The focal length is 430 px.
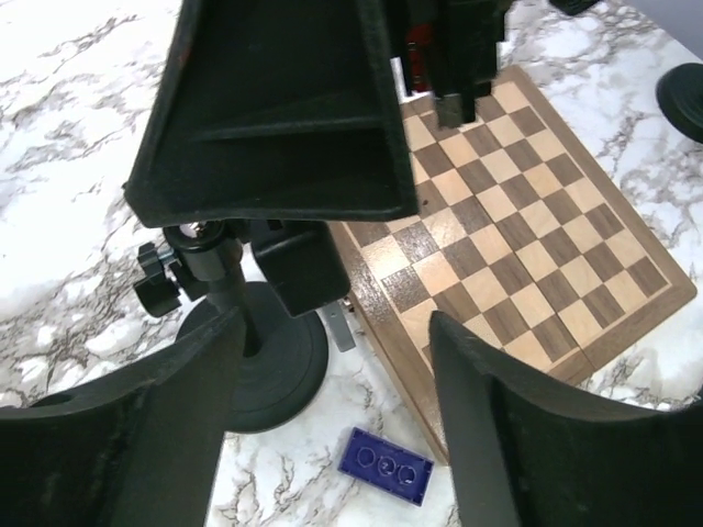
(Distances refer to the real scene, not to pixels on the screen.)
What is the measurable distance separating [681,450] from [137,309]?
349 millimetres

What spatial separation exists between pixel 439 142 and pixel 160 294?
0.303 meters

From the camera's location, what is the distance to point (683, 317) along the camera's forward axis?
0.404 meters

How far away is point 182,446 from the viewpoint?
0.096 metres

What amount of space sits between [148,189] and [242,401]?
226 millimetres

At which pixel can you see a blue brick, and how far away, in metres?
(385, 467), 0.306 metres

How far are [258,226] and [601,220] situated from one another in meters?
0.371

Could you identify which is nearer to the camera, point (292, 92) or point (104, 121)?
point (292, 92)

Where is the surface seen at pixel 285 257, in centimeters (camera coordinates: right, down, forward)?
(-2.1, -0.3, 13.3)

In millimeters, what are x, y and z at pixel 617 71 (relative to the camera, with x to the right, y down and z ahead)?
(318, -238, 513)

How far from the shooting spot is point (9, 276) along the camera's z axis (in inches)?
12.64

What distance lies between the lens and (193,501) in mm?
103

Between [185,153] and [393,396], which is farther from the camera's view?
[393,396]

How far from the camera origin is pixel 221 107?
0.315ft

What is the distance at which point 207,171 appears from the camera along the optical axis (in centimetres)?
10.8

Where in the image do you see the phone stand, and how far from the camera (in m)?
[269,372], 0.314 m

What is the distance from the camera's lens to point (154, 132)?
10.1cm

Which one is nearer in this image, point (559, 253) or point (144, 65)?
point (559, 253)

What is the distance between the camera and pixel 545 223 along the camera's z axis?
38.6 cm
